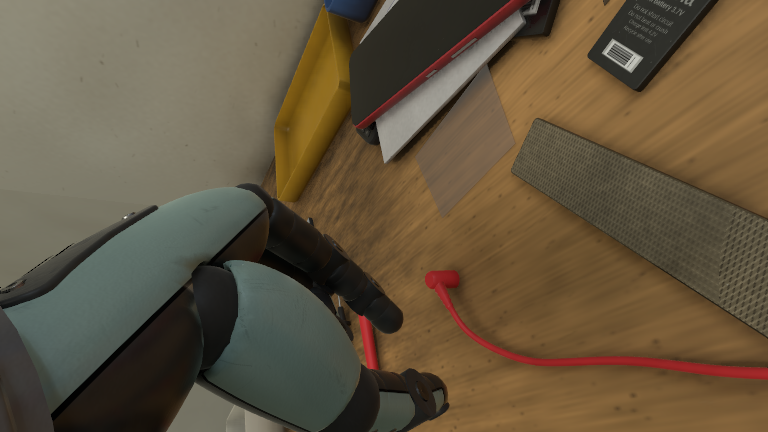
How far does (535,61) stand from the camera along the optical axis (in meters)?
0.210

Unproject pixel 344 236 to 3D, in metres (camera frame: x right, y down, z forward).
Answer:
(-0.037, 0.019, 0.392)

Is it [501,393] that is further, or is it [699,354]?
[501,393]

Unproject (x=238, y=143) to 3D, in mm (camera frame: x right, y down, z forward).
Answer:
(-218, -108, 629)

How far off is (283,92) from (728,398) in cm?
53.7

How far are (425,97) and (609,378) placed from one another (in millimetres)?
189

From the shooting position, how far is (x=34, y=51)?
45.3cm

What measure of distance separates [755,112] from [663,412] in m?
0.101

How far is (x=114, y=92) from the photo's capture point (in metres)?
0.515

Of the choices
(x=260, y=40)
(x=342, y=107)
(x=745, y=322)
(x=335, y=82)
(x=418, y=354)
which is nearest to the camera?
(x=745, y=322)

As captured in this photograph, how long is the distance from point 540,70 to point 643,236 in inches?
3.85

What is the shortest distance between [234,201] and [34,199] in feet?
2.537

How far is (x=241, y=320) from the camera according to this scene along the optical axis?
0.073 meters

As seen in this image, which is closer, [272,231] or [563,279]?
[272,231]

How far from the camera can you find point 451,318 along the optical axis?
24.4cm

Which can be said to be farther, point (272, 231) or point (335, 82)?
point (335, 82)

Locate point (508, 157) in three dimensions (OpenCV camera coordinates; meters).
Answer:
(0.065, -0.030, 0.219)

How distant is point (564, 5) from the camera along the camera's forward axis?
19.8 cm

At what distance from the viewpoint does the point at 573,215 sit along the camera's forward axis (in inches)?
7.13

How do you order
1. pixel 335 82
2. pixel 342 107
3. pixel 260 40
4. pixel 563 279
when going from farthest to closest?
pixel 260 40
pixel 335 82
pixel 342 107
pixel 563 279

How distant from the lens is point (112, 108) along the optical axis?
0.536 m

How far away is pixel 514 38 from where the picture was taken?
219mm

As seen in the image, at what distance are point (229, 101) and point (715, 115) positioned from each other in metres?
0.535
